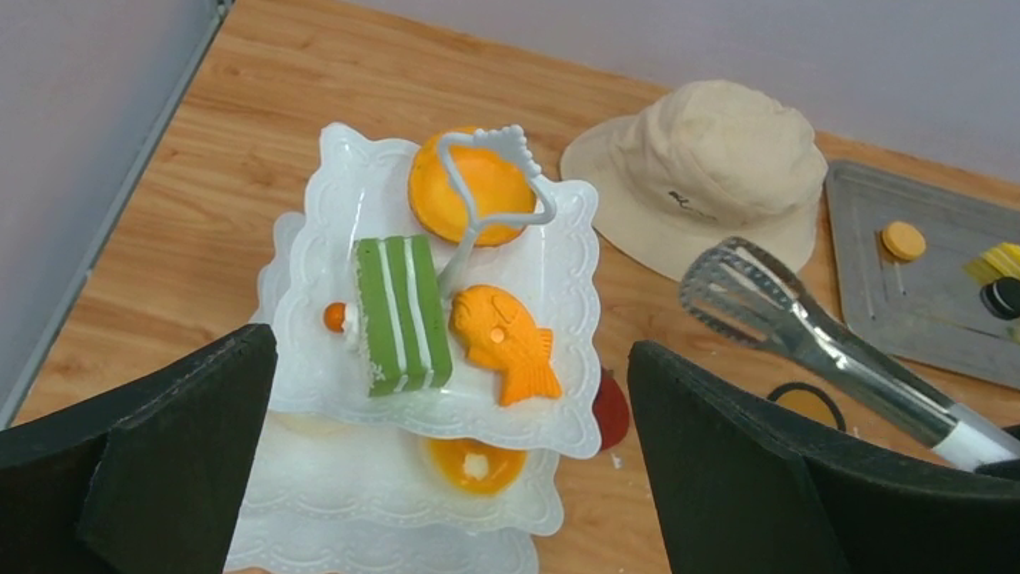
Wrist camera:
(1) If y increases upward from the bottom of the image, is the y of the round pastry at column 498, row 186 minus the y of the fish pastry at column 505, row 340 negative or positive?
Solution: Positive
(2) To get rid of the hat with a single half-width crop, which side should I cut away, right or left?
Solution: Right
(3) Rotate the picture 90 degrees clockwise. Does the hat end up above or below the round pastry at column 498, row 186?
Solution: Below
